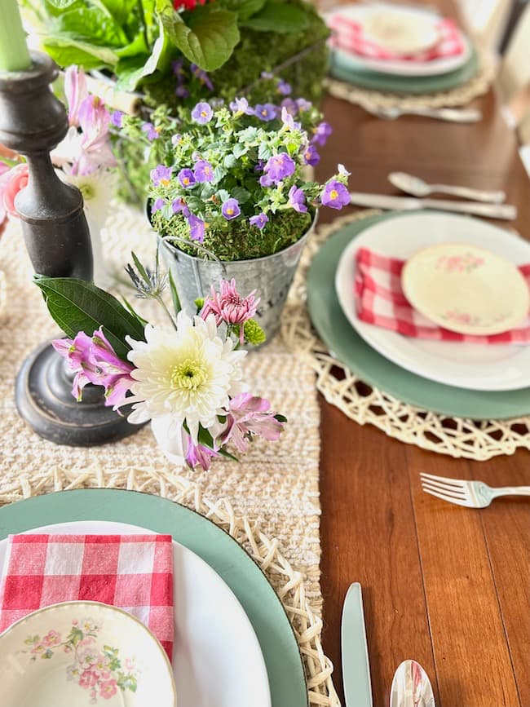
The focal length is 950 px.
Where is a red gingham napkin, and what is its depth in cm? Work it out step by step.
Pixel: (370, 49)
Endpoints: (331, 37), (465, 46)
Size in pixels = sqrt((465 - 331)^2 + (46 - 37)^2) = 134 px
Physical size: about 23.8 cm
Depth = focal length * physical size / size in pixels = 950 * 23.8 / 134 = 168.7 cm
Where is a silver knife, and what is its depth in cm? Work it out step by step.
Pixel: (433, 205)
Endpoints: (350, 198), (516, 213)
Size in pixels = sqrt((516 - 350)^2 + (213 - 198)^2) = 167 px
Physical size: about 25.1 cm
Depth = focal length * physical size / size in pixels = 950 * 25.1 / 167 = 142.8 cm
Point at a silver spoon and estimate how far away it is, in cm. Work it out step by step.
Pixel: (443, 188)
Endpoints: (388, 178), (504, 199)
Size in pixels = sqrt((504 - 388)^2 + (199 - 178)^2) = 118 px
Physical size: about 18.1 cm
Depth = focal length * physical size / size in pixels = 950 * 18.1 / 118 = 145.7 cm
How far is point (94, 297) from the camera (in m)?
1.04
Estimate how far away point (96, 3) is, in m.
1.21
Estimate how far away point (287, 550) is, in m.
1.07
